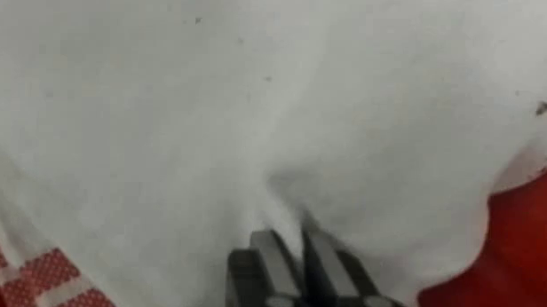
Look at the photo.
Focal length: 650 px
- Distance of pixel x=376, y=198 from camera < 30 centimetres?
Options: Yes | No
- Yes
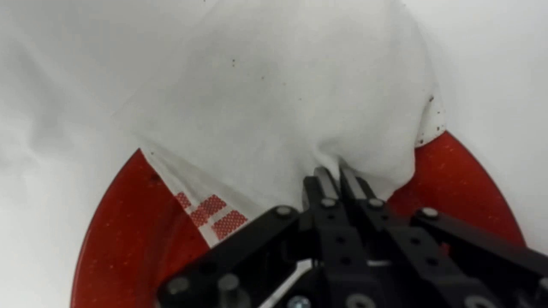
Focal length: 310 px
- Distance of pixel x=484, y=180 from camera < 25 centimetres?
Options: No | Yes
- Yes
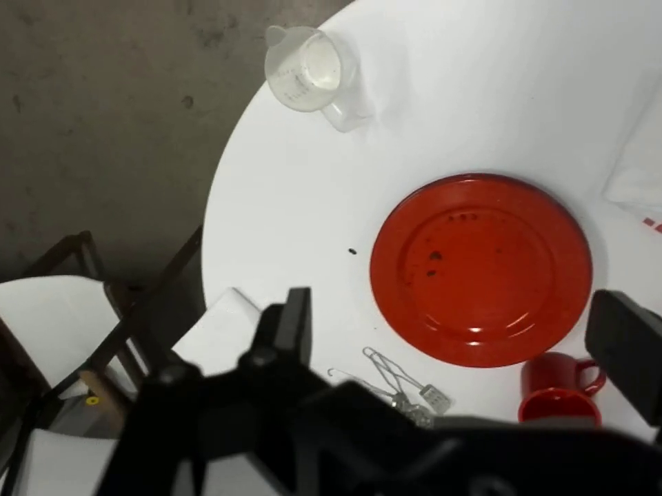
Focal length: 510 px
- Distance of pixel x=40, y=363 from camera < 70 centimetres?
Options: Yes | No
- No
